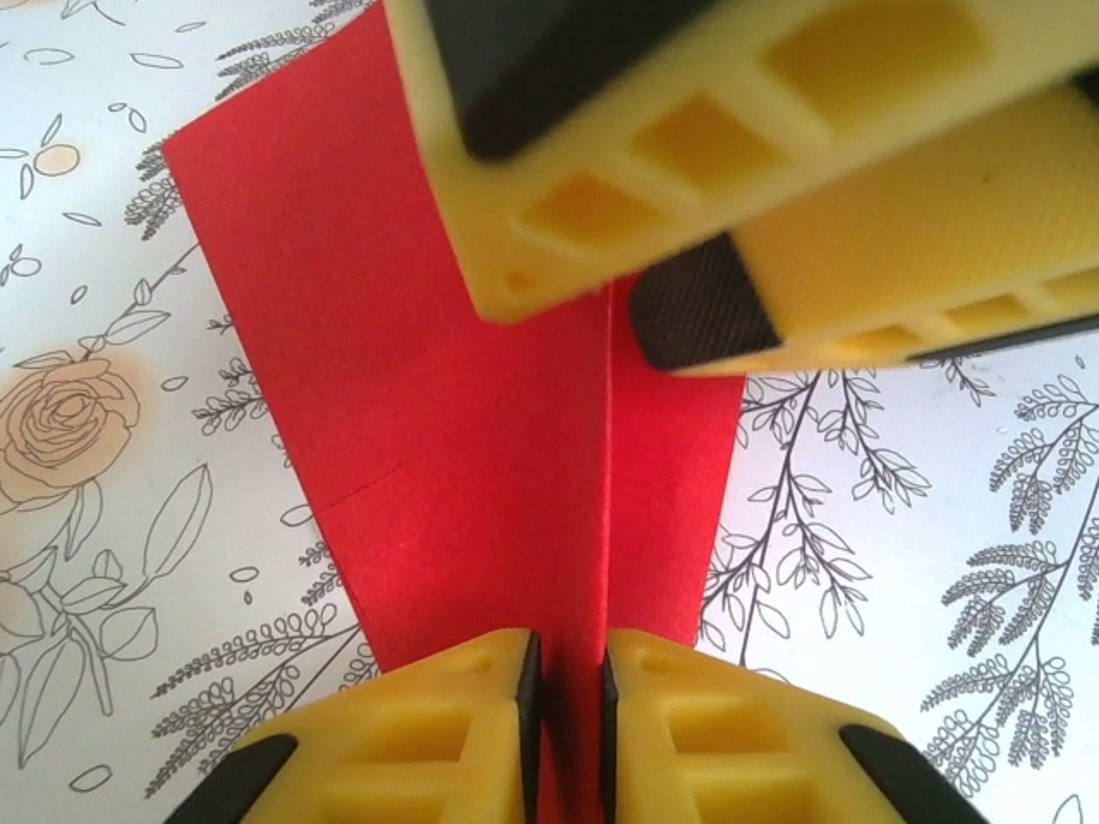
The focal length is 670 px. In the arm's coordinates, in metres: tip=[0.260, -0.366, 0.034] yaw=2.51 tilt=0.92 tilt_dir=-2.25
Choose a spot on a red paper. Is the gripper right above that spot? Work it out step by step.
Red paper: at (502, 476)
Spot straight below the gripper: (565, 662)
Gap right in the picture ≈ -0.011 m
Gap up in the picture ≈ 0.032 m
Picture right, in the arm's axes = (cos(yaw), sin(yaw)) = (cos(2.51), sin(2.51)) = (-0.807, 0.590)
Picture up, in the arm's axes = (-sin(yaw), cos(yaw)) = (-0.590, -0.807)
Move = gap right · picture right + gap up · picture up = -0.011 · (-0.807, 0.590) + 0.032 · (-0.590, -0.807) = (-0.010, -0.032) m
New position = tip + move = (0.260, -0.366) + (-0.010, -0.032) = (0.250, -0.398) m
Distance to move = √((-0.010)² + (-0.032)²) = 0.034 m
Lined up (within 0.02 m)? 0.034 ≥ 0.02, so no
